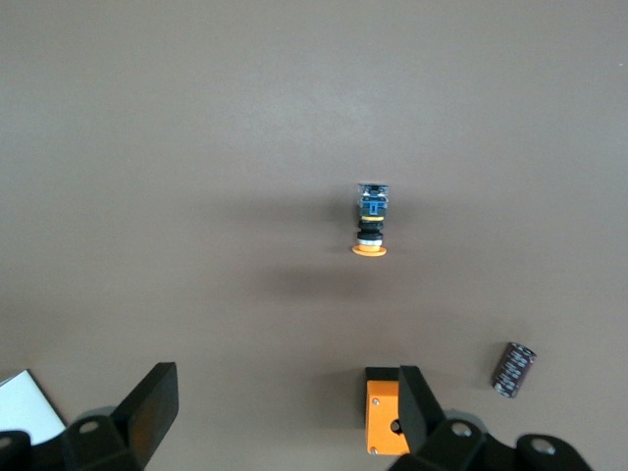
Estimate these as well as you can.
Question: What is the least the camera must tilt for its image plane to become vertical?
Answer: About 78°

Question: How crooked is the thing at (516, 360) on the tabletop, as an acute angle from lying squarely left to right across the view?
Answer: About 71°

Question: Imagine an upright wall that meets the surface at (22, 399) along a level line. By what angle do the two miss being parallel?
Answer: About 3°

